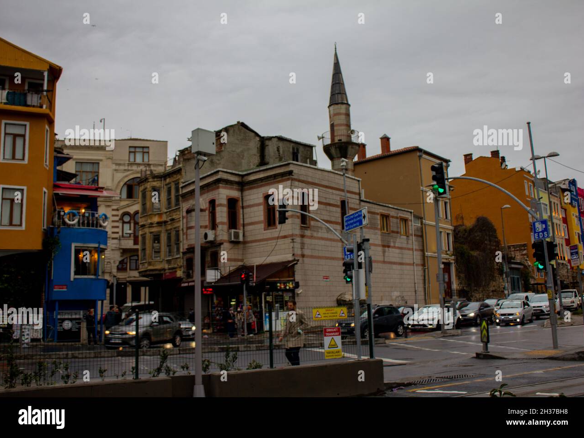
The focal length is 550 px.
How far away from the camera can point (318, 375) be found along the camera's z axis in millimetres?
11890

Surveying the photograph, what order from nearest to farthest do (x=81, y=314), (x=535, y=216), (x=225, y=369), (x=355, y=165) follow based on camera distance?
(x=225, y=369)
(x=535, y=216)
(x=81, y=314)
(x=355, y=165)

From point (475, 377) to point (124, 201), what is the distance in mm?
46361

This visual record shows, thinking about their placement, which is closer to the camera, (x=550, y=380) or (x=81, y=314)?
(x=550, y=380)

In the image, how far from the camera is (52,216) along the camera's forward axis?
30715 mm

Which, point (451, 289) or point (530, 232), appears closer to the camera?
point (451, 289)

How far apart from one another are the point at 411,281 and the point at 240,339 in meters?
33.7

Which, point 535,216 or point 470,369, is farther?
point 535,216

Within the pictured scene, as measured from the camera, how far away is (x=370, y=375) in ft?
41.4

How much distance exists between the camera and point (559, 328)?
30.5 metres

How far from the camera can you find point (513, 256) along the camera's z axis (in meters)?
60.9

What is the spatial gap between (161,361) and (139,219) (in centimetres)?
3695

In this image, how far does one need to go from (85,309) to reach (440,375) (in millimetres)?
22213

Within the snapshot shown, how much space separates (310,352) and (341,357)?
725mm

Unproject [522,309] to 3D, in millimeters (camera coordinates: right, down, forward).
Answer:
(14505, 5683, 34814)

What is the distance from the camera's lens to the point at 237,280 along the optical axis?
3348cm

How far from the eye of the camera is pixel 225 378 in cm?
1074

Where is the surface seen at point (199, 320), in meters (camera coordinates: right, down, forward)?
(-1.84, 2.01, 10.96)

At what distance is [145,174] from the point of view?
49621 mm

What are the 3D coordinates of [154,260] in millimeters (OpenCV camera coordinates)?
(-10676, 3256, 43116)

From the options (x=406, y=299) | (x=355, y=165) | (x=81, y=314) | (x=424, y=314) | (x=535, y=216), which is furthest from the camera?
(x=355, y=165)

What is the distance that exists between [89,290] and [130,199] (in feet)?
84.7

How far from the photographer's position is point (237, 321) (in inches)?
520
